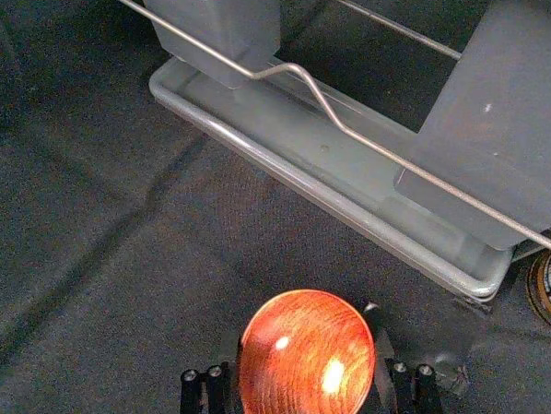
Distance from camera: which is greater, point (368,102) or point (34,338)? It would be point (368,102).
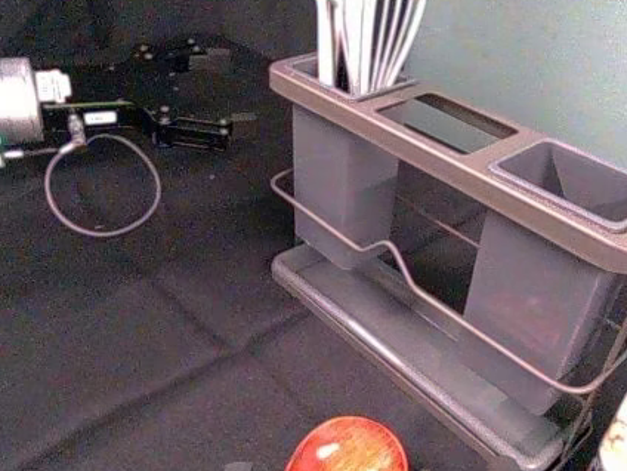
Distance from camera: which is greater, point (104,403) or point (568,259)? It would be point (104,403).
